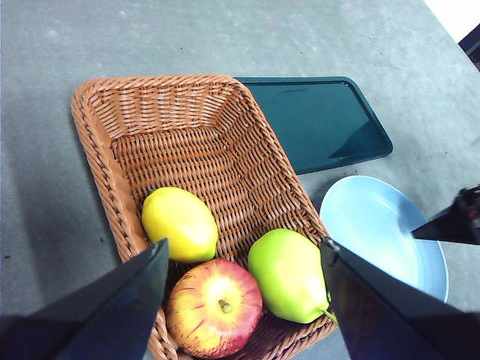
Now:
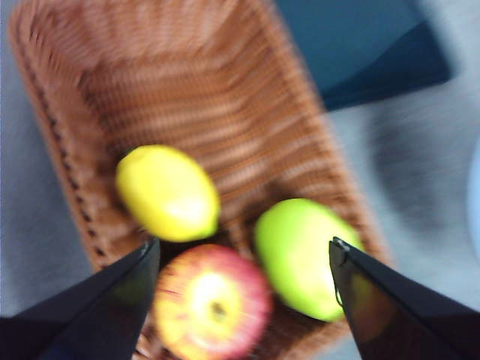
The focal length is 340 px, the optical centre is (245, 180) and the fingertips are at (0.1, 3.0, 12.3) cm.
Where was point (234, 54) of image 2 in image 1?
[227, 128]
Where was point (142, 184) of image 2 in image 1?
[164, 213]
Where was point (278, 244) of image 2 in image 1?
[269, 259]
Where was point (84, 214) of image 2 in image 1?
[123, 231]
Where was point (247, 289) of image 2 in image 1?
[248, 287]
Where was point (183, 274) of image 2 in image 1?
[199, 275]
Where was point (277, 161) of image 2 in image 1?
[262, 205]
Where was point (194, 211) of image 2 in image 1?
[202, 234]
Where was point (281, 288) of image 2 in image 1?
[271, 294]
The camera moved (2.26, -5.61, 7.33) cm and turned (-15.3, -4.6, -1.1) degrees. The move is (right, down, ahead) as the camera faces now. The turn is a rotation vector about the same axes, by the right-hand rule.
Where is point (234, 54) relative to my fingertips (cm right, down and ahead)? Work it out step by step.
Match in image 1: (227, 128)
Lens distortion: small
Without the rotation = (227, 128) rotated by (15.3, 4.6, 1.1) degrees = (256, 29)
Disparity in y = 29 − 54 = -25 px
Pixels from centre = 29 − 180 = -151 px
Depth = (focal length × move down − pixels from centre × move ahead) / disparity = (340 × (-5.61) − (-151) × 7.33) / (-25) = (-1907.4 − (-1106.83)) / (-25) = -800.57 / (-25) = 32.0 cm
Right of the camera = (x − centre x) × depth / focal length = (234 − 245) × 32.0 / 340 = -1.0 cm
Down from the camera = (y − centre y) × depth / focal length = (54 − 180) × 32.0 / 340 = -11.9 cm
From the fingertips = (right, down, depth) − fingertips = (-1.0, -11.9, 32.0) − (0.1, 3.0, 12.3) = (-1.1, -14.9, 19.7) cm
Between the fingers? no
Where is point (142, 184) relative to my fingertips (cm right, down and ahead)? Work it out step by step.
Match in image 1: (164, 213)
Lens distortion: small
Without the rotation = (164, 213) rotated by (15.3, 4.6, 1.1) degrees = (192, 120)
Disparity in y = 120 − 184 = -64 px
Pixels from centre = 120 − 180 = -60 px
Depth = (focal length × move down − pixels from centre × move ahead) / disparity = (340 × (-5.61) − (-60) × 7.33) / (-64) = (-1907.4 − (-439.8)) / (-64) = -1467.6 / (-64) = 22.9 cm
Right of the camera = (x − centre x) × depth / focal length = (142 − 245) × 22.9 / 340 = -6.9 cm
Down from the camera = (y − centre y) × depth / focal length = (184 − 180) × 22.9 / 340 = 0.3 cm
From the fingertips = (right, down, depth) − fingertips = (-6.9, 0.3, 22.9) − (0.1, 3.0, 12.3) = (-7.0, -2.7, 10.6) cm
Between the fingers? no
